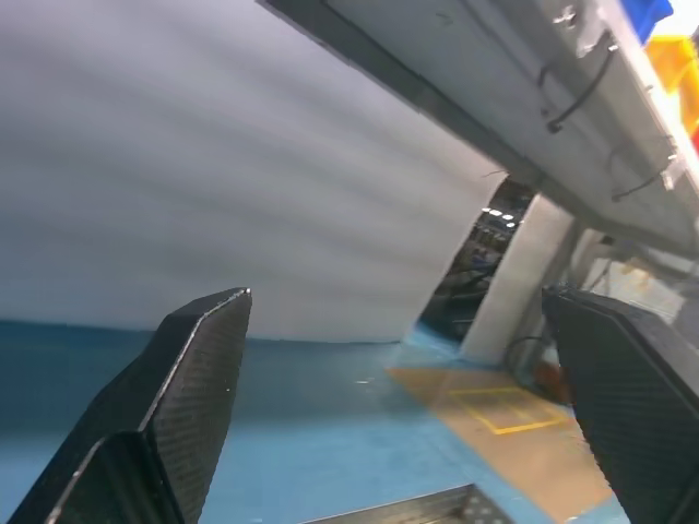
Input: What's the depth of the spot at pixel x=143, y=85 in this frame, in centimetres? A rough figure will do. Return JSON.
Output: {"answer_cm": 43}
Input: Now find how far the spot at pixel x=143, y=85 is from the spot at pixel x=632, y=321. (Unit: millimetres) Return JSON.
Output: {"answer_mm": 479}
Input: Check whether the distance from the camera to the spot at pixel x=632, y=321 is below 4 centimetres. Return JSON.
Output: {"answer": false}
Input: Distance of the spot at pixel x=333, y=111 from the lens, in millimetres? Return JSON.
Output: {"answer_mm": 569}
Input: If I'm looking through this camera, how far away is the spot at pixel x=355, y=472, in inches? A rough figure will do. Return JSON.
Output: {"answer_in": 18}
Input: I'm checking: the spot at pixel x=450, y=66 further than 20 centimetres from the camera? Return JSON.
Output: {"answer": true}
